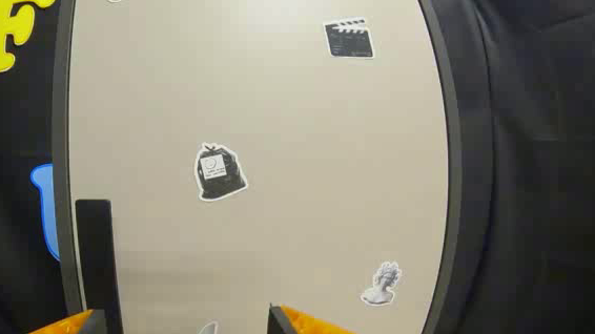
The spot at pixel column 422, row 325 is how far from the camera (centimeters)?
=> 29.3 centimeters.
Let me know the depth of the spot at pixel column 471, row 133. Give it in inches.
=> 40.0 inches.
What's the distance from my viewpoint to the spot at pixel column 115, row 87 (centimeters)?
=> 24.5 centimeters.
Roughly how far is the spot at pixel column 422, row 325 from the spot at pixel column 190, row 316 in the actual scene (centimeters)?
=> 22.2 centimeters.
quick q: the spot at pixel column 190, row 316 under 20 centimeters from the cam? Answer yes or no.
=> No.
